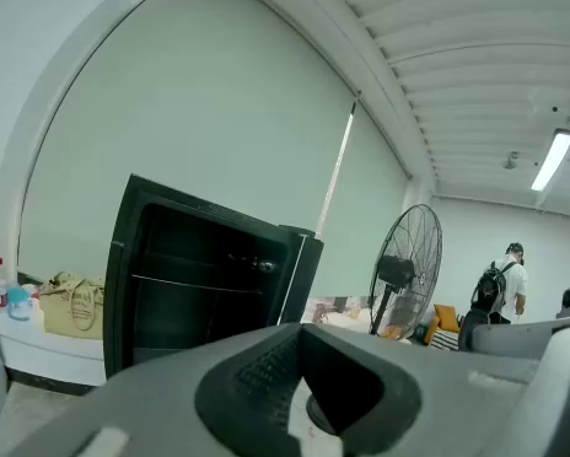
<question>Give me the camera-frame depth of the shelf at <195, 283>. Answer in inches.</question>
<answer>22.0 in</answer>
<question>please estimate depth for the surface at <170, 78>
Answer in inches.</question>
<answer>25.1 in</answer>
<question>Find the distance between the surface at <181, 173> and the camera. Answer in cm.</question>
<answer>75.9 cm</answer>
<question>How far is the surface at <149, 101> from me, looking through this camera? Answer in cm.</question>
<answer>61.5 cm</answer>
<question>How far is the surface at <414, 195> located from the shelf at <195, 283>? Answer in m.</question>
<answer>2.730 m</answer>
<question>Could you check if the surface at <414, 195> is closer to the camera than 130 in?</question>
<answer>Yes</answer>
